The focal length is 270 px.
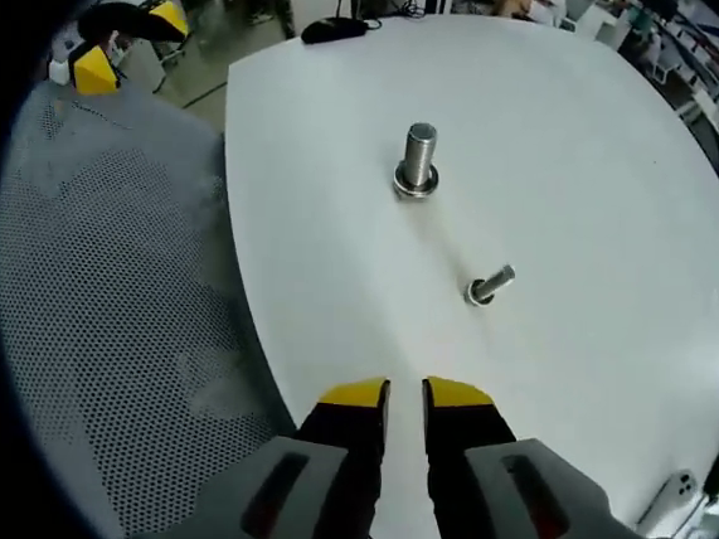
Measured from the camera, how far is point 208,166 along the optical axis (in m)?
0.260

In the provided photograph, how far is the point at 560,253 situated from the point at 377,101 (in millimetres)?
251

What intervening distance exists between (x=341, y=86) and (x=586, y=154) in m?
0.322

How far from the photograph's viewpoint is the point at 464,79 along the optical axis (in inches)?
10.45

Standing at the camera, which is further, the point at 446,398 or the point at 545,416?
the point at 545,416

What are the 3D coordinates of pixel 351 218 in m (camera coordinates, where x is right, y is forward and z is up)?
(-0.006, 0.215, 0.042)

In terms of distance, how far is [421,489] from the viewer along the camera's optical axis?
5.78 inches

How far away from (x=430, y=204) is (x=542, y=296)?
0.123 meters

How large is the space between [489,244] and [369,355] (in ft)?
0.420

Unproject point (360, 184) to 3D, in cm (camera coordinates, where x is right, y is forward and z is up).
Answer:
(0.0, 22.4, 7.4)

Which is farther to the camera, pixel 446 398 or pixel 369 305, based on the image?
pixel 369 305

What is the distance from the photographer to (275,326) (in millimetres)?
196

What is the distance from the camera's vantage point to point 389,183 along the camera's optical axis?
222 mm

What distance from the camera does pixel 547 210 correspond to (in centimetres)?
20.1

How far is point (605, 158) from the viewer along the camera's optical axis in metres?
0.214

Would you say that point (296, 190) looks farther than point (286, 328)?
Yes

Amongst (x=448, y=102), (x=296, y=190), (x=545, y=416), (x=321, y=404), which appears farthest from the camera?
(x=448, y=102)

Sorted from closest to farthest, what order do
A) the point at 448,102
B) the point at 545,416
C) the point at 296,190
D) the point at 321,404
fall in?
1. the point at 321,404
2. the point at 545,416
3. the point at 296,190
4. the point at 448,102

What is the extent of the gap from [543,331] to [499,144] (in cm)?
19.2

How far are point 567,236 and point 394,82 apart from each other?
266mm

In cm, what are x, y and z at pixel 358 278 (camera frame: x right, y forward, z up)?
(-0.1, 20.0, -0.7)

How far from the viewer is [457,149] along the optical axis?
228mm

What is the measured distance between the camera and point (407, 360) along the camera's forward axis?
0.179 m
